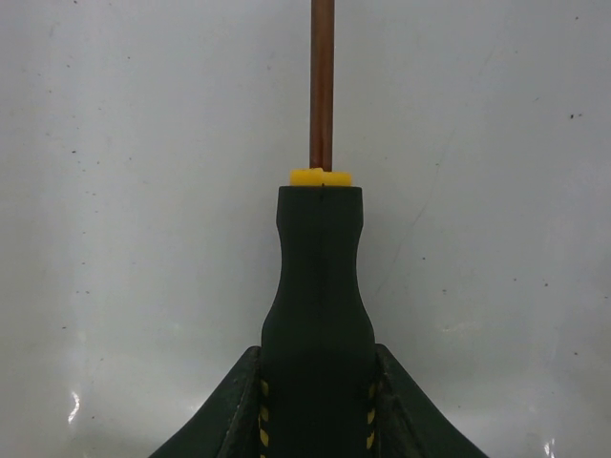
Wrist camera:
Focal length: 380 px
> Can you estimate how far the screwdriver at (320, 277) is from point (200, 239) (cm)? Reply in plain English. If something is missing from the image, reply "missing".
The direct distance between point (200, 239) and the screwdriver at (320, 277) works out to 4.1 cm.
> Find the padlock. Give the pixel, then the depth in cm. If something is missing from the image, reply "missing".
missing
